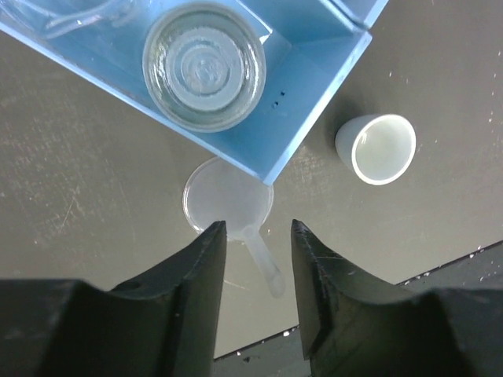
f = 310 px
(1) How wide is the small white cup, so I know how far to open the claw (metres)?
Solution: About 0.045 meters
